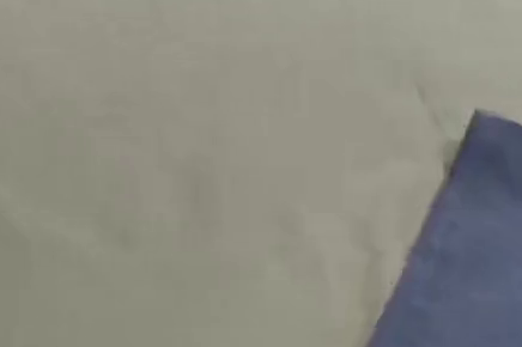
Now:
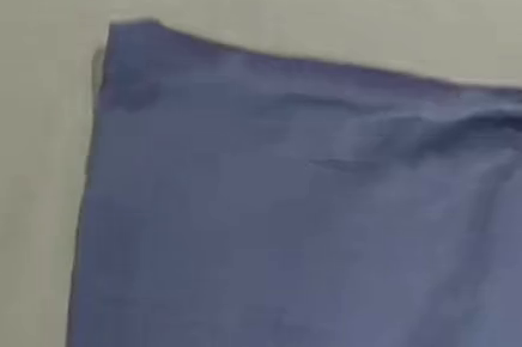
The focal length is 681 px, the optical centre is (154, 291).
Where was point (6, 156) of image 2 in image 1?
[209, 140]
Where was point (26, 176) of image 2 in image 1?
[231, 156]
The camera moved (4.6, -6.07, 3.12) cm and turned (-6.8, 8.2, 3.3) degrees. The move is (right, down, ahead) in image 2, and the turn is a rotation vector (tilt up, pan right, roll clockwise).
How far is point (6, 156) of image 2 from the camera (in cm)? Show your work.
Match in image 1: (209, 140)
Lens distortion: small
Corrected for the turn = (209, 140) rotated by (6.8, -8.2, -3.3) degrees = (100, 52)
Parallax in y = 52 − 156 = -104 px
Pixels from centre = 52 − 291 = -239 px
Depth = (focal length × move down − pixels from centre × move ahead) / parallax = (681 × (-6.07) − (-239) × 3.12) / (-104) = (-4133.67 − (-745.68)) / (-104) = -3387.99 / (-104) = 32.6 cm
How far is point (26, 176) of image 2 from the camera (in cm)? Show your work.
Match in image 1: (231, 156)
Lens distortion: small
Corrected for the turn = (231, 156) rotated by (6.8, -8.2, -3.3) degrees = (124, 69)
Parallax in y = 69 − 176 = -107 px
Pixels from centre = 69 − 291 = -222 px
Depth = (focal length × move down − pixels from centre × move ahead) / parallax = (681 × (-6.07) − (-222) × 3.12) / (-107) = (-4133.67 − (-692.64)) / (-107) = -3441.03 / (-107) = 32.2 cm
